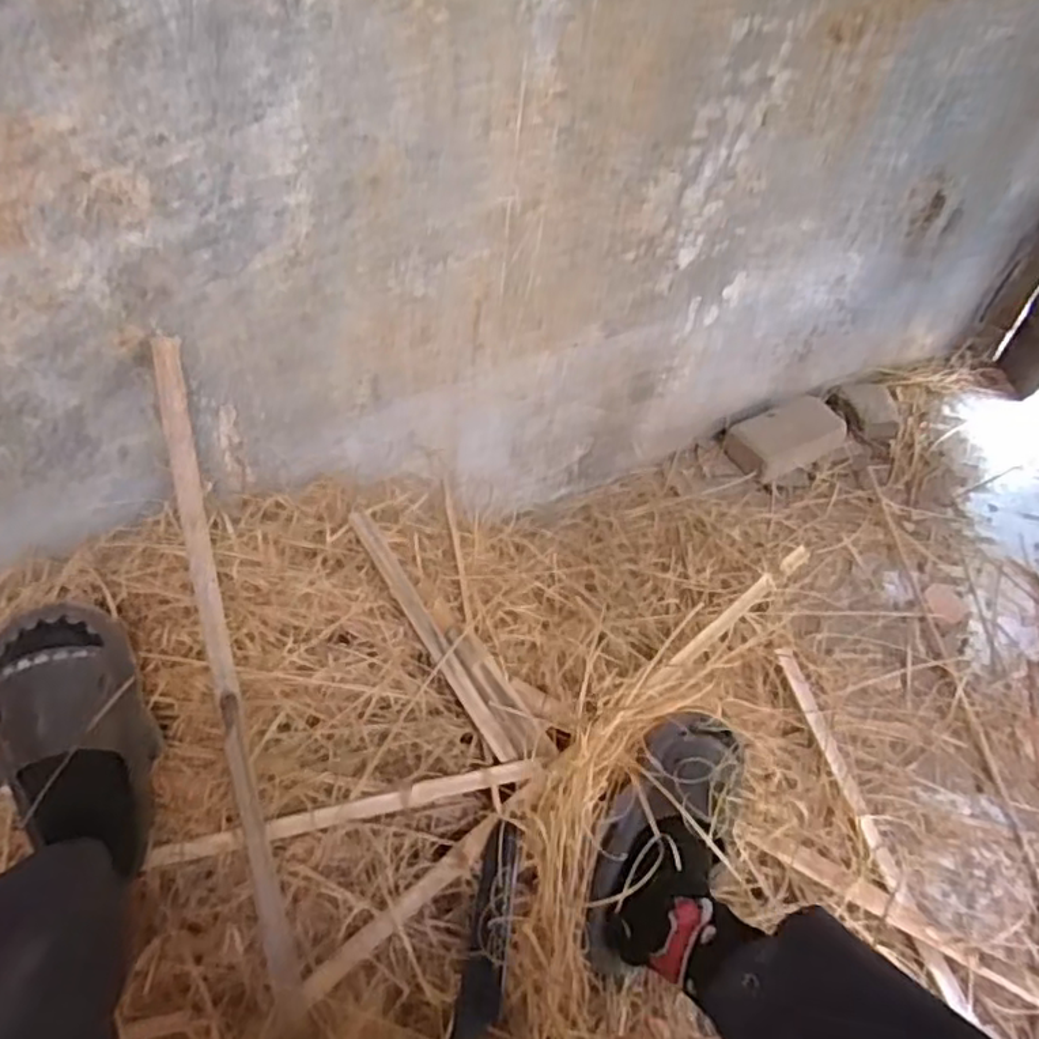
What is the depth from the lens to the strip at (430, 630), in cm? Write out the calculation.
Opposite edges: (354, 513), (509, 761)
Physical size across the line of sight ≈ 34.6 cm
Apparent size = sqrt((509 - 354)^2 + (761 - 513)^2) = 292 px
Focal length ≈ 780 px
Distance = focal length * physical size / apparent size = 780 * 34.6 / 292 = 92.4 cm
